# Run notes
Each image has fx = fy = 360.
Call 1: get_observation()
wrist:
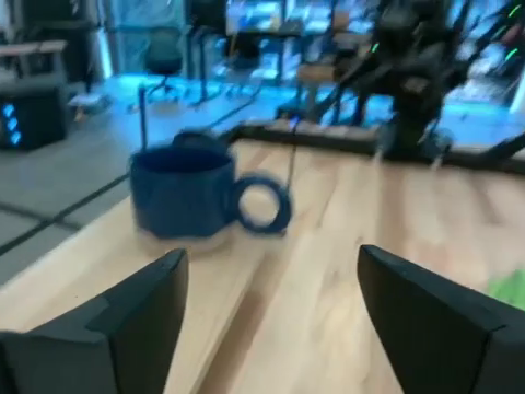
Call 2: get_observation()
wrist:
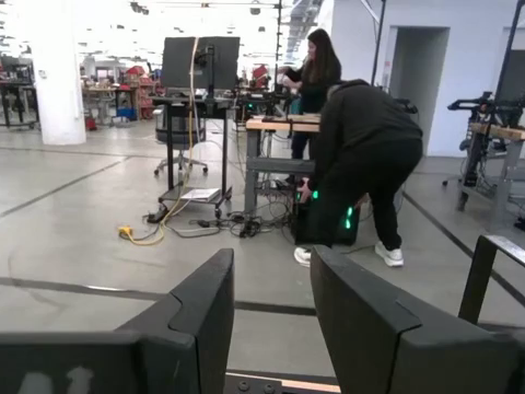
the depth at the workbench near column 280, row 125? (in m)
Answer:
2.67
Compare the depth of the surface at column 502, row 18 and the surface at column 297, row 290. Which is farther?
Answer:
surface at column 502, row 18
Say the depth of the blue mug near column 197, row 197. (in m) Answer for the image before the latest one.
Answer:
0.32
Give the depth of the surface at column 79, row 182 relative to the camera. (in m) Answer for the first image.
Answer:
2.62
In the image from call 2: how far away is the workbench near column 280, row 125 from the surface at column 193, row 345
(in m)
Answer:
2.68
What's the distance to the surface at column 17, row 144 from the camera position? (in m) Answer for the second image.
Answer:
4.89
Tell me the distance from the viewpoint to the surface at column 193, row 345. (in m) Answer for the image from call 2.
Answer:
0.05
